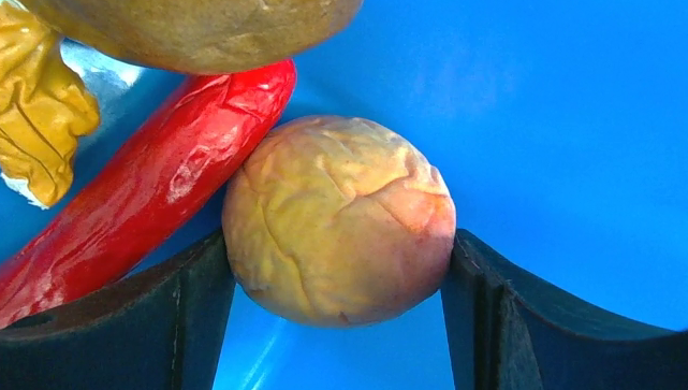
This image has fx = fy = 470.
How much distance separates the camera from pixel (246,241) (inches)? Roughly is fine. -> Close to 5 in.
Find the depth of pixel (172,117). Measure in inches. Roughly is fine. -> Estimated at 4 in.
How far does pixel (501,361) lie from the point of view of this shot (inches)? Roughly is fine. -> About 4 in from the camera.
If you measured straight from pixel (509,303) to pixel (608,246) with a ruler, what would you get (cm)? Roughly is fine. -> The distance is about 6 cm.
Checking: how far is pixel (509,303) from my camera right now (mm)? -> Roughly 85 mm from the viewpoint.
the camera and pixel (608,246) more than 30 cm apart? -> No.
